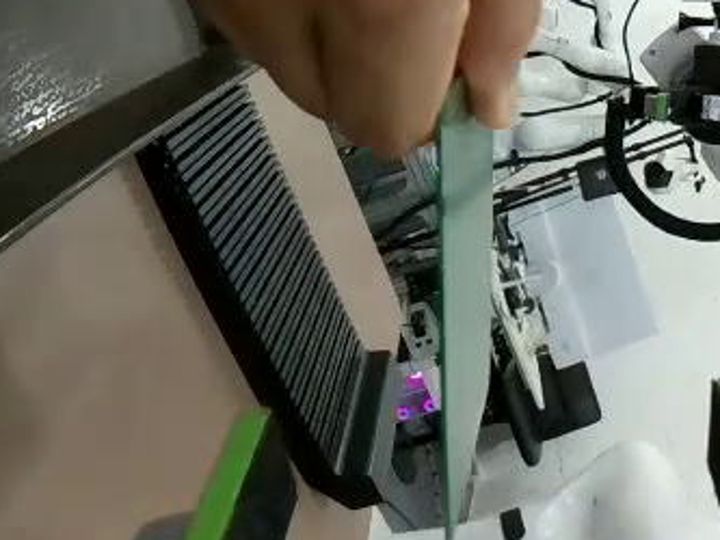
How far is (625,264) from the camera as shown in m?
2.527

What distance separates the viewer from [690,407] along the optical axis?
4.041m

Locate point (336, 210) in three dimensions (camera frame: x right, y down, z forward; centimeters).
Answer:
(-2.6, -6.3, 83.6)

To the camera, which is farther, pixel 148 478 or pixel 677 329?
pixel 677 329

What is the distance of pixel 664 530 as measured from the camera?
0.779 meters

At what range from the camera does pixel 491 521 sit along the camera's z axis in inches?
34.81

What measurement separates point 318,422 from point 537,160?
220.7 cm

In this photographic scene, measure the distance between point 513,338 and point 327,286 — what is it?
6.792 feet

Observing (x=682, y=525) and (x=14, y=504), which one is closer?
(x=14, y=504)

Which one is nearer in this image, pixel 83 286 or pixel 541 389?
pixel 83 286

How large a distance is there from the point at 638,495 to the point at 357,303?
14.98 inches

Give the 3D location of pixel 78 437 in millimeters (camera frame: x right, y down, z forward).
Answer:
(-133, 80, 349)

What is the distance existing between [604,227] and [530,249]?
26.6cm

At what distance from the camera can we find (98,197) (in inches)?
16.68

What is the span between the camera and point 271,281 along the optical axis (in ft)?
1.864

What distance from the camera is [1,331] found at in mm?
319

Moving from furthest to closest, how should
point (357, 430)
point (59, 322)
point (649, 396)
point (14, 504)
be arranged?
point (649, 396) > point (357, 430) > point (59, 322) > point (14, 504)

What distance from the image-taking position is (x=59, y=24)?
384 mm

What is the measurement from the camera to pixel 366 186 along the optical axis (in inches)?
104.14

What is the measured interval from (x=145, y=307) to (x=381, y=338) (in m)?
0.435

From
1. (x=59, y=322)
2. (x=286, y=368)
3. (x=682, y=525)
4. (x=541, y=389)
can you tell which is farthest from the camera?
(x=541, y=389)

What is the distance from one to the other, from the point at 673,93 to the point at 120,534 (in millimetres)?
528

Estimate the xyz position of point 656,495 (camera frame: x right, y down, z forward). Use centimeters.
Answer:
(32.3, 26.0, 81.1)
